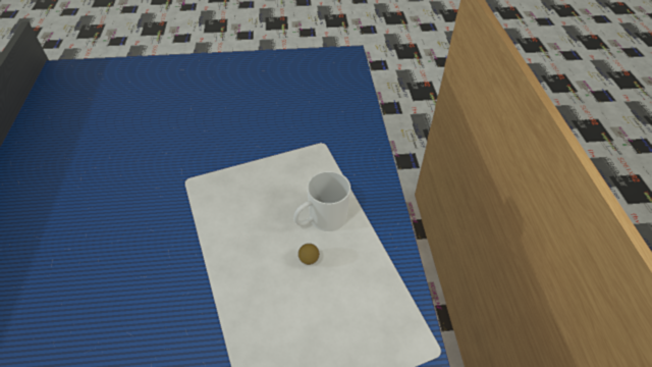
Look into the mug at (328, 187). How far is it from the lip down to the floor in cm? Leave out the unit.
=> 9.3
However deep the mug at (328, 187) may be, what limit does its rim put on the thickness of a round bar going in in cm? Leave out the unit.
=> 8.3
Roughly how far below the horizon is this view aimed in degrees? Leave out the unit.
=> 49
